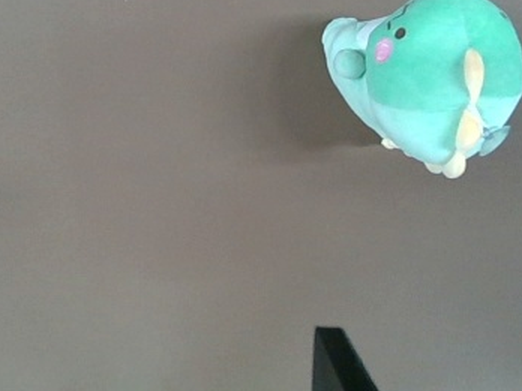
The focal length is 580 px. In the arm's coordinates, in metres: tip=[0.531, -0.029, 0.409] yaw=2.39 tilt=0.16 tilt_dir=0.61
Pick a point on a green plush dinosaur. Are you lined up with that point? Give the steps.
Green plush dinosaur: at (431, 74)
Spot straight below the gripper: (185, 75)
Offset right in the image ≈ 0.169 m
Offset up in the image ≈ 0.032 m
Image right, in the arm's axes = (cos(yaw), sin(yaw)) = (cos(2.39), sin(2.39)) = (-0.731, 0.683)
Image up, in the arm's axes = (-sin(yaw), cos(yaw)) = (-0.683, -0.731)
Move = offset right * image right + offset up * image up = 0.169 * (-0.731, 0.683) + 0.032 * (-0.683, -0.731) = (-0.145, 0.092) m
New position = tip + move = (0.531, -0.029) + (-0.145, 0.092) = (0.386, 0.063) m
Distance to move = sqrt((-0.145)^2 + 0.092^2) = 0.172 m
Lined up (within 0.02 m)? 0.172 >= 0.02, so no
